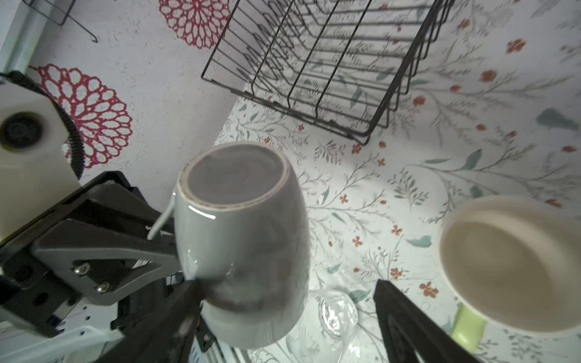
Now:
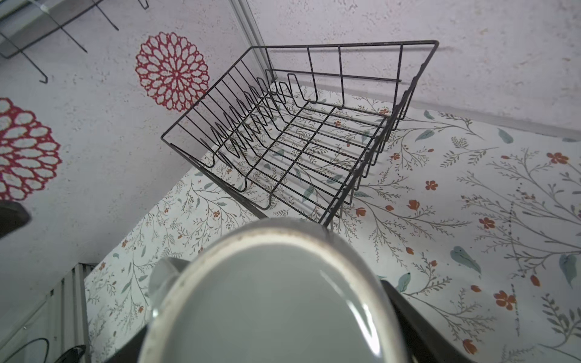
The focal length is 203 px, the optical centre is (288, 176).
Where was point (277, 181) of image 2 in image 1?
[321, 92]
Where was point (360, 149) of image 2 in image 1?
[416, 27]
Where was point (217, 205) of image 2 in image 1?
[266, 132]
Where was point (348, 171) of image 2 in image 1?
[401, 59]
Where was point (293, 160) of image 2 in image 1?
[335, 65]
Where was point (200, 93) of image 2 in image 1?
[223, 22]
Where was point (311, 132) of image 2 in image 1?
[352, 28]
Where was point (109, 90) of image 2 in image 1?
[145, 40]
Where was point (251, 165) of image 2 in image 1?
[291, 84]
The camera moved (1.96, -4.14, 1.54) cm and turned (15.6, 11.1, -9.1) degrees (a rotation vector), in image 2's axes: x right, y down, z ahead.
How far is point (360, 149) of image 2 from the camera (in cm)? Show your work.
Match in image 1: (416, 27)
Lens distortion: small, but non-square pixels can throw off triangulation
Depth ≈ 38.7 cm
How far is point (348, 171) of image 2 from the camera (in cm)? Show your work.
Match in image 1: (401, 59)
Lens distortion: small, but non-square pixels can throw off triangulation
Depth ≈ 37.0 cm
